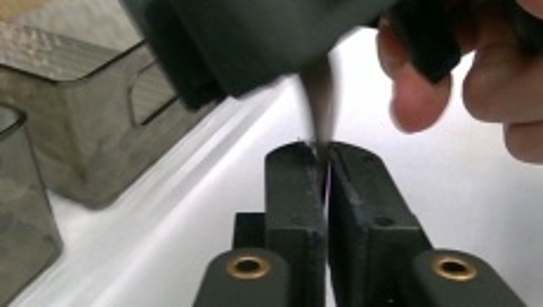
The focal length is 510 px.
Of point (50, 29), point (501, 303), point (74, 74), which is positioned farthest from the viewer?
point (50, 29)

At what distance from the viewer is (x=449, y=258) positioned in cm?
6.8

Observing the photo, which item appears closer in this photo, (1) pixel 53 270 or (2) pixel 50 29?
(1) pixel 53 270

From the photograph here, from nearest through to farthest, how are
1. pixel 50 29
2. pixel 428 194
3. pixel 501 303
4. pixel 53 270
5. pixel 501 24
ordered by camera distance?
pixel 501 303, pixel 501 24, pixel 53 270, pixel 428 194, pixel 50 29

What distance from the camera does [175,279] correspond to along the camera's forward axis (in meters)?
0.236

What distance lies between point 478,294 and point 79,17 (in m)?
0.415

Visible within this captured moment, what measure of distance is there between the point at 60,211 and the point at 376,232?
233 mm

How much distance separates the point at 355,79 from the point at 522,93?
0.773 ft

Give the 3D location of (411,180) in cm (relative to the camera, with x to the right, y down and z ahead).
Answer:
(8.1, 1.6, 29.6)

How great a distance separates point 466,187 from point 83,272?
209 mm

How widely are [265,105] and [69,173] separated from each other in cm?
14.3

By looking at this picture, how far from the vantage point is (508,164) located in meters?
0.310

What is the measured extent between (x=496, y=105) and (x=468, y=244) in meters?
0.121

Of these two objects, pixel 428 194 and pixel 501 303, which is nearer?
pixel 501 303

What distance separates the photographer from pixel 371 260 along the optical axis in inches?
2.91

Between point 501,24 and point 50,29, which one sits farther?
point 50,29

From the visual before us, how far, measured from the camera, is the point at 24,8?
17.16 inches

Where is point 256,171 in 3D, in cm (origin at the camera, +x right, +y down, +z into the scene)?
(-0.9, 1.0, 30.0)

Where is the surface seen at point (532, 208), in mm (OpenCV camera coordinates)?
(143, 30, 280)

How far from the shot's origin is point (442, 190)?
289mm

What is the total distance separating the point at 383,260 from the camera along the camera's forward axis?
0.074m

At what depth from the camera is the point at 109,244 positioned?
251 millimetres

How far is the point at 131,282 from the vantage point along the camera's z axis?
0.234 m
